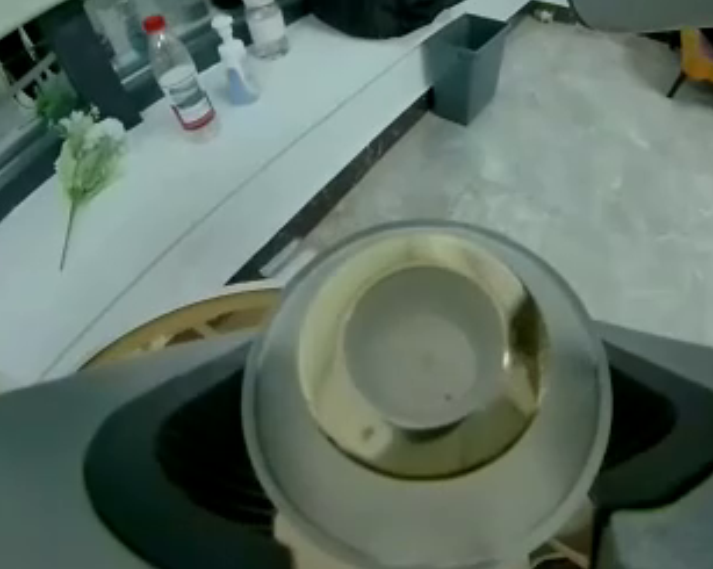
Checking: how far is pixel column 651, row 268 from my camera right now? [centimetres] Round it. 70 cm.
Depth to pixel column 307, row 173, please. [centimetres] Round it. 81 cm.
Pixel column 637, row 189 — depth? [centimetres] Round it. 80 cm.
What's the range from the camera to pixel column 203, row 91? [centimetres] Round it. 52 cm.
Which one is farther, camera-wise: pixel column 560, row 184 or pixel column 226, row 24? Pixel column 560, row 184.
